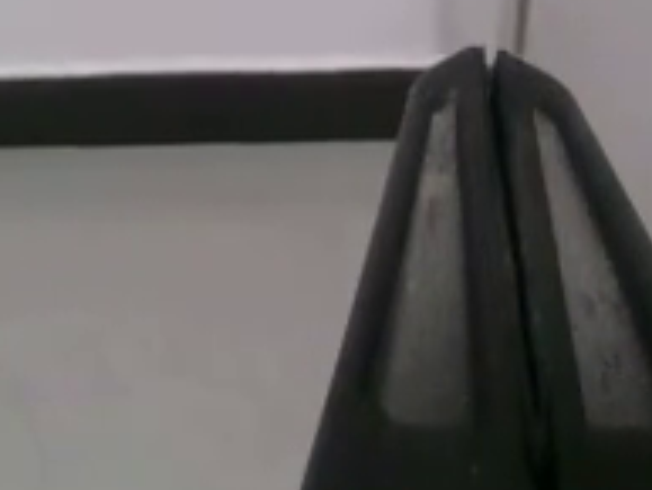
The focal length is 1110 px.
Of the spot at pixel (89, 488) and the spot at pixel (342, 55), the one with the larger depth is the spot at pixel (342, 55).
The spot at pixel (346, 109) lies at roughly 0.701 m from the camera.
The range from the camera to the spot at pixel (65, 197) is 0.700 m.
